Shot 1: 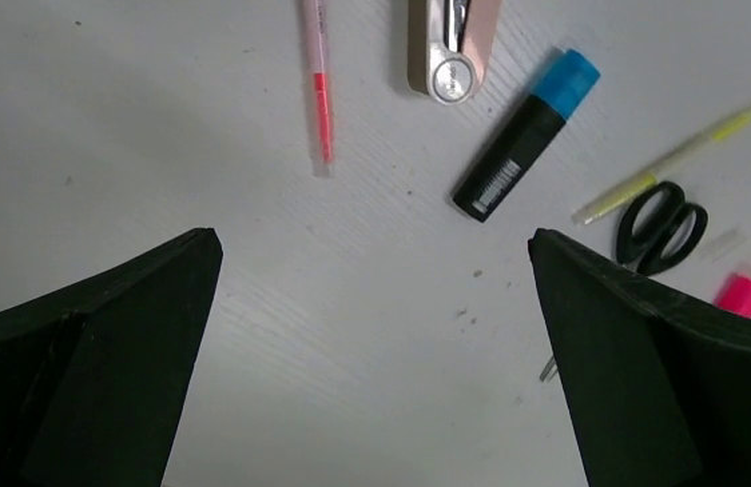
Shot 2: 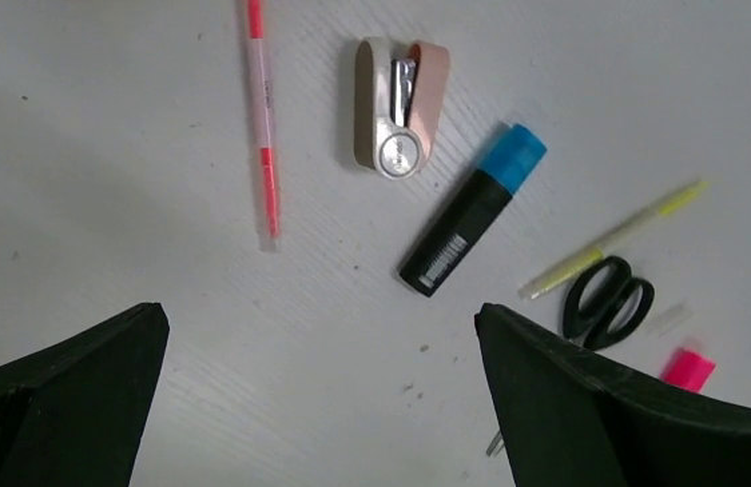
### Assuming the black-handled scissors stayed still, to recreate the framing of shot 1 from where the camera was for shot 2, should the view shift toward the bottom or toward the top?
Toward the bottom.

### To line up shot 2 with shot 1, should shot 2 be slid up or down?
Up.

